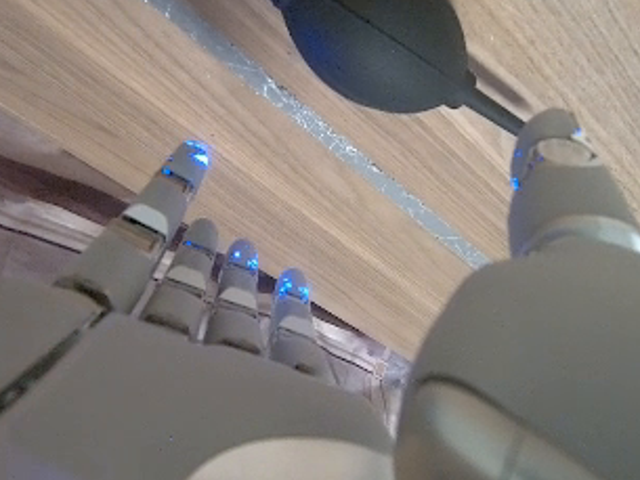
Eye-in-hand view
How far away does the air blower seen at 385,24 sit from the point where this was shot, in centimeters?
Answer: 16.7 centimeters
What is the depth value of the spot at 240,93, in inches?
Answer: 11.4 inches
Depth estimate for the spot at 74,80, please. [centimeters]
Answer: 32.9 centimeters
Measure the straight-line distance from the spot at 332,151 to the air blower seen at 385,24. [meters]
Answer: 0.150 meters
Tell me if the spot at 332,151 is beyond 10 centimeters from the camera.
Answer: Yes
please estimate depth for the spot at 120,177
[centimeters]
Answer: 44.8 centimeters
